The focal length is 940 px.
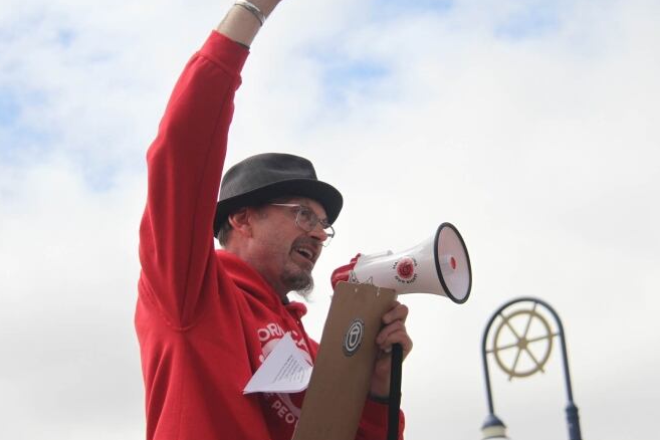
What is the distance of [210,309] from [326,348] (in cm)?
40

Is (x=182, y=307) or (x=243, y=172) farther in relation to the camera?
(x=243, y=172)

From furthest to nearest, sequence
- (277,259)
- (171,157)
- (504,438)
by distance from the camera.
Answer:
(504,438), (277,259), (171,157)

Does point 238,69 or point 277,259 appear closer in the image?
point 238,69

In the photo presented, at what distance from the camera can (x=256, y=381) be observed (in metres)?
2.96

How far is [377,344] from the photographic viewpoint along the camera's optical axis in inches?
127

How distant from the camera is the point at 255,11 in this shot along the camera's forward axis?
302cm

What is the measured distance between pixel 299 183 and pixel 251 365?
0.95 m

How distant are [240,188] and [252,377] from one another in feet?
3.73

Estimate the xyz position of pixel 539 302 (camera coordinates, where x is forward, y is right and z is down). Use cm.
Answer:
(763, 169, 67)

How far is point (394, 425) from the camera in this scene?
3054mm

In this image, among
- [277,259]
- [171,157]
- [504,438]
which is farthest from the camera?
[504,438]

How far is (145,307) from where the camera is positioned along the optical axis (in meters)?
3.19

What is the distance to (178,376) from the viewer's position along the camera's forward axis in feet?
9.78

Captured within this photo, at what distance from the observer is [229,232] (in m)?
3.99

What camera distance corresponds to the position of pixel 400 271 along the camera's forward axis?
3508 millimetres

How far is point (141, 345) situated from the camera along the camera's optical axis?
3230 mm

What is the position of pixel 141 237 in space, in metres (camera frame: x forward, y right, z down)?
(3.08, -0.62, 0.06)

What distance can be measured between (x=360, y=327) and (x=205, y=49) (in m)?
1.03

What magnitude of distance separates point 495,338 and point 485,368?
1.08ft

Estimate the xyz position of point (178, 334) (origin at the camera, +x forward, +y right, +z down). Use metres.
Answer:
(3.04, -0.49, 0.37)

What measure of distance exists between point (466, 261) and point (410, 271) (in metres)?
0.32
